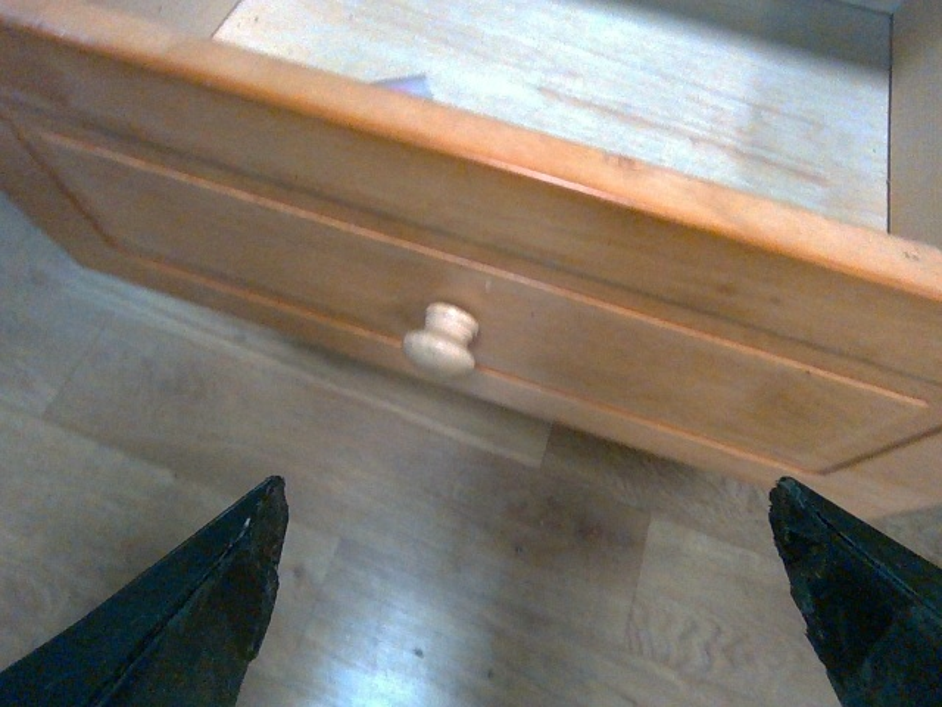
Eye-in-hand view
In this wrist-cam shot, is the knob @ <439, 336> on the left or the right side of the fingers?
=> left
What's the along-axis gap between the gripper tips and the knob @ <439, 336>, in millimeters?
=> 92 millimeters
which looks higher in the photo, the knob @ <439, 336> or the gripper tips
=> the knob @ <439, 336>
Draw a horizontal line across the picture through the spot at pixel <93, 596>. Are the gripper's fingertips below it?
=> no
